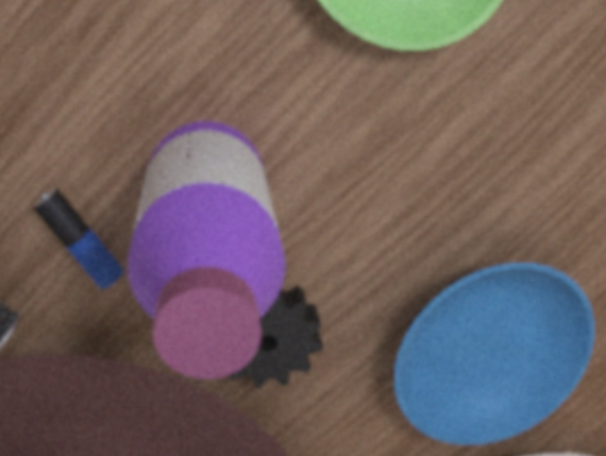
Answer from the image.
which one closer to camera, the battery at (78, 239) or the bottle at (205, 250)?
The bottle.
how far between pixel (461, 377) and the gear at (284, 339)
~106 mm.
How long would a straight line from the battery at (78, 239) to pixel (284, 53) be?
~121 mm.
